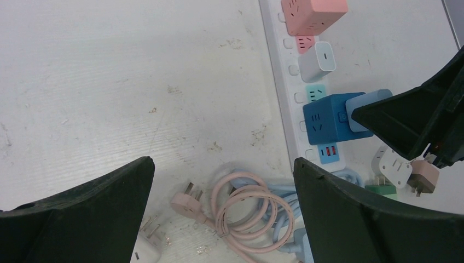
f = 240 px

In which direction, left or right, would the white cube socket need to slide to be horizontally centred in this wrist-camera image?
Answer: left
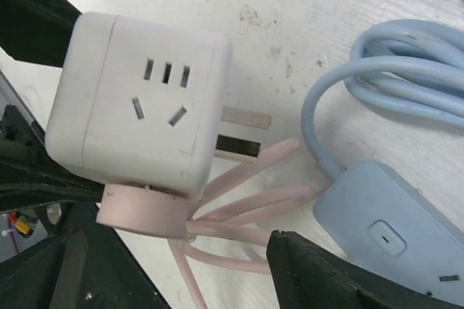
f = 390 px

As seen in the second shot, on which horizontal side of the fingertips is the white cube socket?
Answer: left
